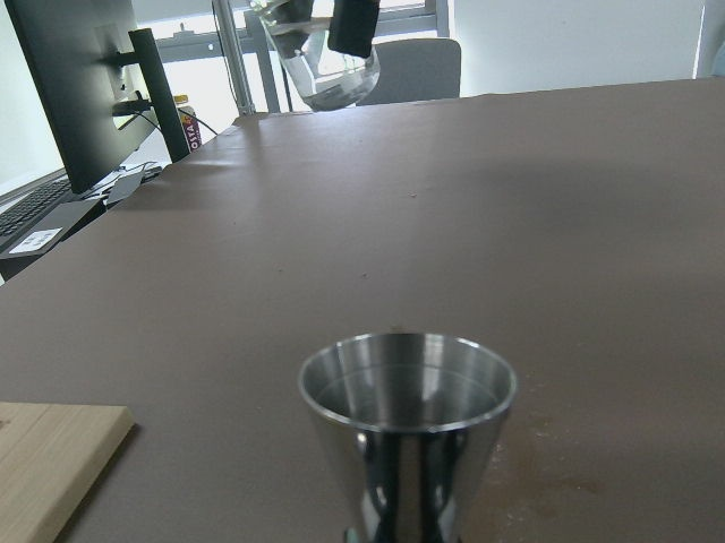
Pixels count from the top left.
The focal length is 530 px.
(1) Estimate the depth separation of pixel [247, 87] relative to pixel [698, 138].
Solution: 48.5 centimeters
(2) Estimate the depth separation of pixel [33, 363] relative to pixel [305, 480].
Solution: 14.7 centimeters
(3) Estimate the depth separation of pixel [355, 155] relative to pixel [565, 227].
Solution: 33.0 centimeters
